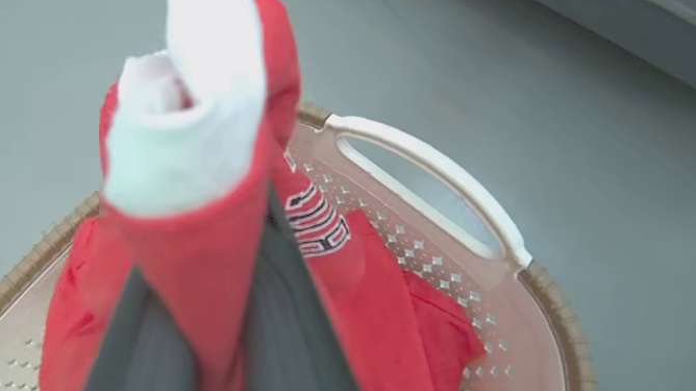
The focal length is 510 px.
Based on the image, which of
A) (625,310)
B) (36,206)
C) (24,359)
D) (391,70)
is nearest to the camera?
(24,359)

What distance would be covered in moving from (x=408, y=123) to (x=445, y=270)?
7.29 inches

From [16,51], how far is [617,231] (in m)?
0.54

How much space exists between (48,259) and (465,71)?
381mm

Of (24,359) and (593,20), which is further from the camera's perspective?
(593,20)

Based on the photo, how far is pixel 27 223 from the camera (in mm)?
379

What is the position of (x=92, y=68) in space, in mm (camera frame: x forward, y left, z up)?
(432, 235, 116)

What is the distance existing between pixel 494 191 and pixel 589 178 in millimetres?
78

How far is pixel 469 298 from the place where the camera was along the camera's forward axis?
11.98 inches

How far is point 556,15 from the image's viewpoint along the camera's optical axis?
0.51m

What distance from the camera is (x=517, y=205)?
0.44 meters

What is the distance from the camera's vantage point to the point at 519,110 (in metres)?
0.47

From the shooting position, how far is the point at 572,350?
0.819 feet

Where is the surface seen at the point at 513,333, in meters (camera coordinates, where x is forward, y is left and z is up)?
(0.286, -0.078, -0.066)

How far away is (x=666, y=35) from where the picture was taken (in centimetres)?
40.1

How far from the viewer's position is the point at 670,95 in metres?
0.50

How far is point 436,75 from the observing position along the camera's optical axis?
1.565 feet

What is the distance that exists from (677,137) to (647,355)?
0.18 m

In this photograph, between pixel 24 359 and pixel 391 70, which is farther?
pixel 391 70

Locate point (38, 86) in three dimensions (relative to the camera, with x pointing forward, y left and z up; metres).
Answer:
(0.418, 0.283, 0.097)

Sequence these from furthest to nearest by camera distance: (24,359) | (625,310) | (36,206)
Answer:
1. (625,310)
2. (36,206)
3. (24,359)

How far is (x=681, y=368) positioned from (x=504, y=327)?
202 mm

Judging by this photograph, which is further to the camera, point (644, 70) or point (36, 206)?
point (644, 70)
